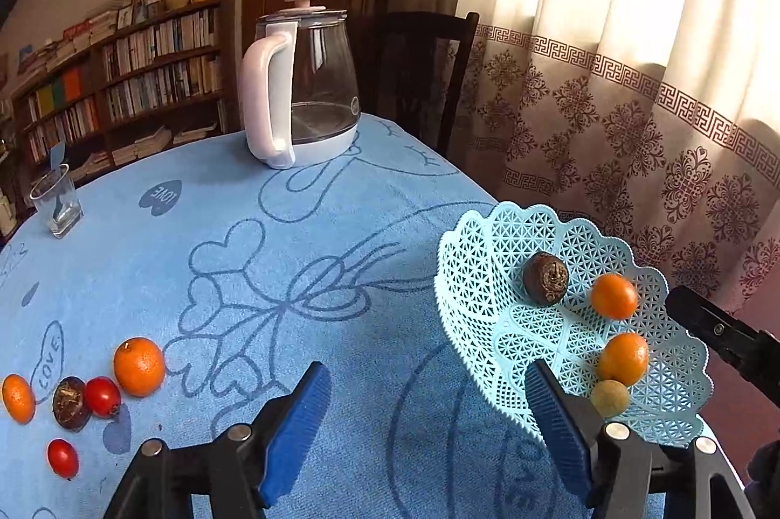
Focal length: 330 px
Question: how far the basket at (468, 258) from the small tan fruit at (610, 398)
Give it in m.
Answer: Estimated: 0.137 metres.

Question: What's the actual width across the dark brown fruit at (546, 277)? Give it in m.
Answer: 0.041 metres or so.

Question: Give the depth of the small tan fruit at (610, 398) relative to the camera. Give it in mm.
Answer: Estimated at 177 millimetres.

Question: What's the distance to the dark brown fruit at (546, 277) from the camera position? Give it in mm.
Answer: It's 242 millimetres away.

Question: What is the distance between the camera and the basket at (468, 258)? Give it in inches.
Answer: I'd estimate 9.1 inches.

